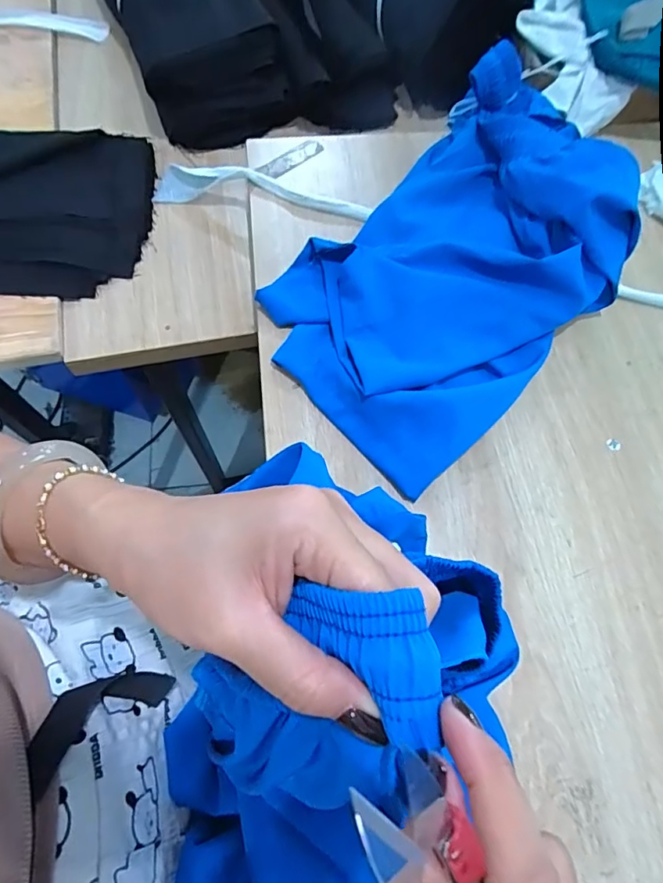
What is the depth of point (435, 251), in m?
0.41
